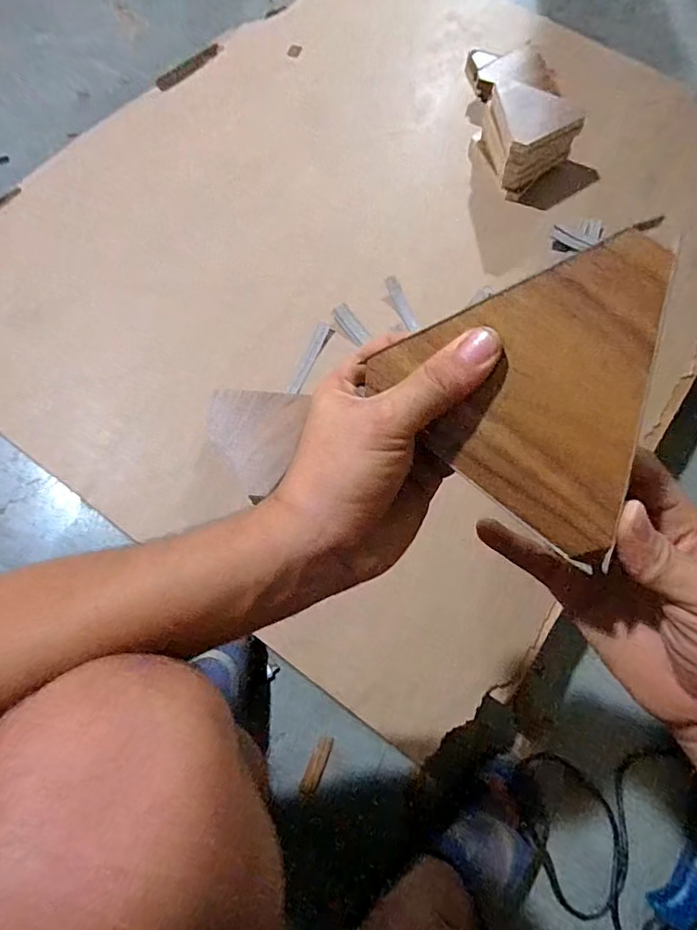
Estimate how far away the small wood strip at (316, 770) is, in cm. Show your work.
Opposite edges: (327, 737), (305, 796)
True size ≈ 7.5 cm
Size in pixels = √((327 − 305)² + (796 − 737)²) = 63 px
Focal length ≈ 510 px
Depth = focal length × true size ÷ size in pixels = 510 × 7.5 ÷ 63 = 60.7 cm
